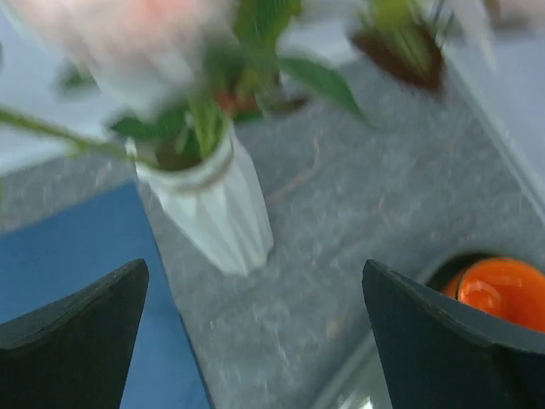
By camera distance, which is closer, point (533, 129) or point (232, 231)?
point (232, 231)

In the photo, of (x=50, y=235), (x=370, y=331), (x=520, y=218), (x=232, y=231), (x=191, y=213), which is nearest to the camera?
(x=191, y=213)

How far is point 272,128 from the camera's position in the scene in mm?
521

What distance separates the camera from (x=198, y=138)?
233 mm

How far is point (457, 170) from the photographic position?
0.476 meters

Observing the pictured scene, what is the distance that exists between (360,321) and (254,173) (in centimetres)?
22.2

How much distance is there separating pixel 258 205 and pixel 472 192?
0.947 ft

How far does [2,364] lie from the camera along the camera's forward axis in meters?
0.063

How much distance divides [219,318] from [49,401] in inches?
14.28

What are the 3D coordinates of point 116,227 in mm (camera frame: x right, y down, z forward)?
(-201, 29, 481)

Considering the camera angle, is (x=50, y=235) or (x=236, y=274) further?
(x=50, y=235)

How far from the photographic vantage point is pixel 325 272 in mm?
440

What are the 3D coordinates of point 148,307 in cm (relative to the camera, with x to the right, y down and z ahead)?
(-14.6, 12.0, 43.7)

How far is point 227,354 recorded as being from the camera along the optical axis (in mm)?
413

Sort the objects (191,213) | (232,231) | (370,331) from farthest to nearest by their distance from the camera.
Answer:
(370,331), (232,231), (191,213)

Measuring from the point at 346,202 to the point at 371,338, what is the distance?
16.1 centimetres

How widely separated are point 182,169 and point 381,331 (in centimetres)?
15.6

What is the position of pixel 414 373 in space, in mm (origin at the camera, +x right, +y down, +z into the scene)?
(38, 45, 102)

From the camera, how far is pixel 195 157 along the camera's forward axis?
0.235 m

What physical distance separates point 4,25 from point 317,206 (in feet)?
1.287

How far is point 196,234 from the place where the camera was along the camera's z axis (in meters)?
0.306

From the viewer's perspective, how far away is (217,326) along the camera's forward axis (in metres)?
0.425

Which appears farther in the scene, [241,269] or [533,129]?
[533,129]
